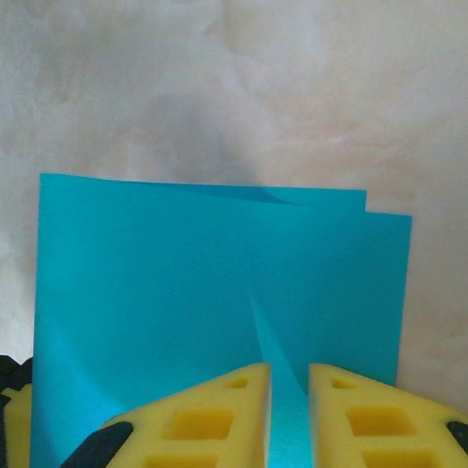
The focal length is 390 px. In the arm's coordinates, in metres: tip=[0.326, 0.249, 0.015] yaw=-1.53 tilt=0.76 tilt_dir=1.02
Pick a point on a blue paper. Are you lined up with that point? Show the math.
Blue paper: at (171, 287)
Where the gripper would land if lowered straight down: (293, 382)
Gap right in the picture ≈ -0.038 m
Gap up in the picture ≈ 0.021 m
Picture right, in the arm's axes = (cos(yaw), sin(yaw)) = (cos(-1.53), sin(-1.53)) = (0.041, -0.999)
Picture up, in the arm's axes = (-sin(yaw), cos(yaw)) = (0.999, 0.041)
Move = gap right * picture right + gap up * picture up = -0.038 * (0.041, -0.999) + 0.021 * (0.999, 0.041) = (0.019, 0.039) m
Goal = tip + move = (0.326, 0.249) + (0.019, 0.039) = (0.345, 0.288) m
Length of the move = sqrt(0.019^2 + 0.039^2) = 0.043 m
Lined up (within 0.02 m)? 0.043 >= 0.02, so no
